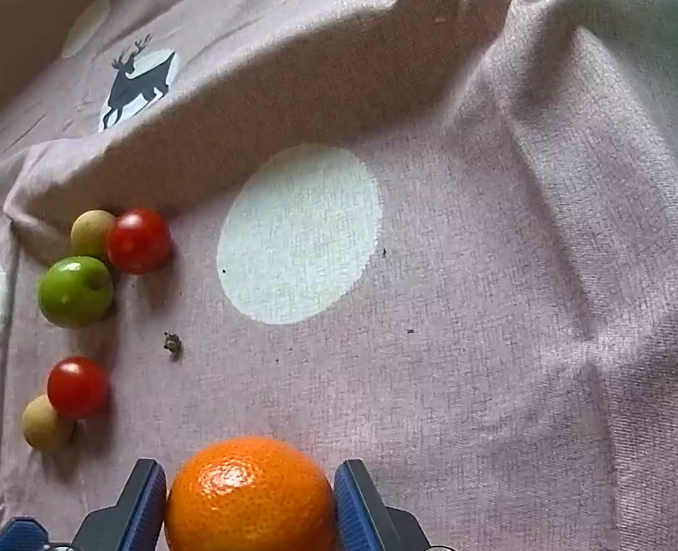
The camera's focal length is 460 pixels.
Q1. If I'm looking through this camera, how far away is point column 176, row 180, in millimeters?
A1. 192 mm

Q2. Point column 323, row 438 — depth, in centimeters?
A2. 13.2 cm

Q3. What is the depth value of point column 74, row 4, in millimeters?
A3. 351 mm

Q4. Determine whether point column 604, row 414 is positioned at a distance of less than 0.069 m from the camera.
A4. No

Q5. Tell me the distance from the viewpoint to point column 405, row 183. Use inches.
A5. 6.0 in

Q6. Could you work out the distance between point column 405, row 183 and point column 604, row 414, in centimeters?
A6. 9.5 cm

